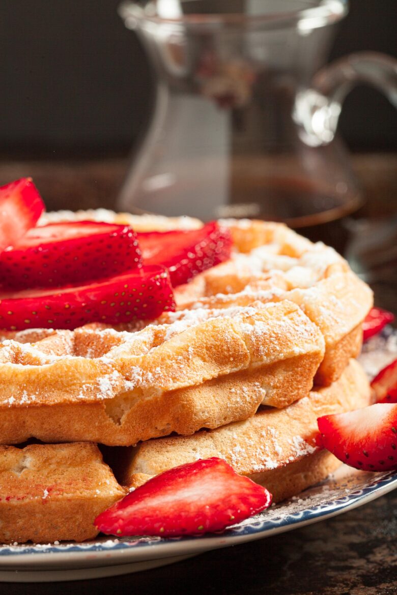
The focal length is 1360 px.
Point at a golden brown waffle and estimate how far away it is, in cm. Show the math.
Location: (273, 278)
Opposite edges: (46, 214), (363, 317)
Size in the image = √((363 - 46)² + (317 - 214)²) = 333 px
Real size ≈ 9.7 cm
Distance = focal length · real size / size in the image = 1360 · 9.7 / 333 = 39.6 cm
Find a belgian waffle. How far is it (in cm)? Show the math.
Location: (260, 441)
Opposite edges: (119, 477), (369, 402)
Size in the image = √((369 - 119)² + (477 - 402)²) = 261 px
Real size ≈ 6.8 cm
Distance = focal length · real size / size in the image = 1360 · 6.8 / 261 = 35.4 cm
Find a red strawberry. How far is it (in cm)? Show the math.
Location: (186, 501)
Opposite edges: (94, 522), (263, 487)
Size in the image = √((263 - 94)² + (522 - 487)²) = 173 px
Real size ≈ 4.1 cm
Distance = focal length · real size / size in the image = 1360 · 4.1 / 173 = 32.2 cm
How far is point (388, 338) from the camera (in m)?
0.46
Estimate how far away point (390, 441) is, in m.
0.35
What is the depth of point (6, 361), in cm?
34.5
